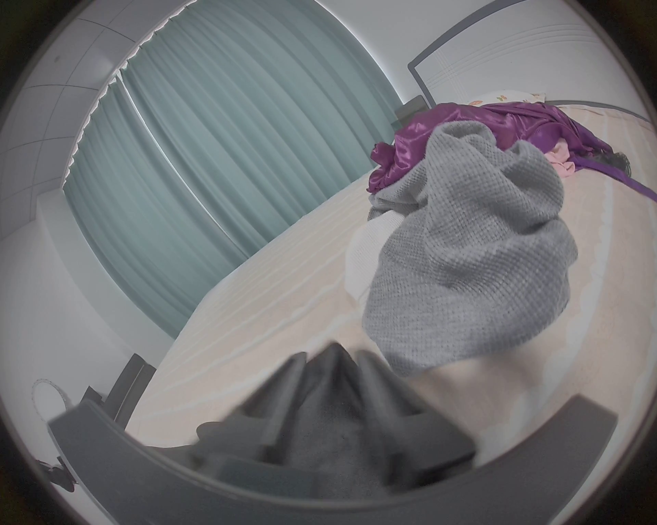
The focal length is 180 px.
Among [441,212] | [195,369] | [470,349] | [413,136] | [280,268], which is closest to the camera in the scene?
[470,349]

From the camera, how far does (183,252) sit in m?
1.292

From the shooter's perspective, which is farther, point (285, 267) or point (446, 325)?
point (285, 267)

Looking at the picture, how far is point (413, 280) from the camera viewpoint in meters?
0.109

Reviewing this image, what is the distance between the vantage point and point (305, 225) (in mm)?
738

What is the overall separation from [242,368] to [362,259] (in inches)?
9.04

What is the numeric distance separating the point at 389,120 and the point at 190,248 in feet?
6.419

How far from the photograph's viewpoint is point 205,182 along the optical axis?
1088 mm

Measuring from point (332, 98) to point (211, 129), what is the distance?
89.0cm

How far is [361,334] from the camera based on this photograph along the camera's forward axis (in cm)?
15.8

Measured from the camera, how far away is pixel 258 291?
439mm

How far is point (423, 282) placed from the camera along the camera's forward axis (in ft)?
0.338

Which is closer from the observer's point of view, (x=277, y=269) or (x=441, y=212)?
(x=441, y=212)

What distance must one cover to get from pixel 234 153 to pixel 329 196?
76.6 cm

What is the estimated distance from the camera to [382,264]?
13.9 centimetres

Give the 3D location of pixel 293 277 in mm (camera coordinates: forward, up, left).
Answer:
(368, -33, 72)

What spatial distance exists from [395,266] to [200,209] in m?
1.533

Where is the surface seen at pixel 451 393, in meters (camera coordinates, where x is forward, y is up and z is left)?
(0.078, -0.080, -0.075)

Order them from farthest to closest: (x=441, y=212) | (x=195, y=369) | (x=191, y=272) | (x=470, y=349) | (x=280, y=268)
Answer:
(x=191, y=272) → (x=280, y=268) → (x=195, y=369) → (x=441, y=212) → (x=470, y=349)

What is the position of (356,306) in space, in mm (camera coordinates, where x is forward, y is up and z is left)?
(192, -49, -32)

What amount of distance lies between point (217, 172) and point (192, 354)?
1226 millimetres

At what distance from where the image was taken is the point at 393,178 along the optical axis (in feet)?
0.705

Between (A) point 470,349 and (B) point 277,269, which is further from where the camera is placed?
(B) point 277,269
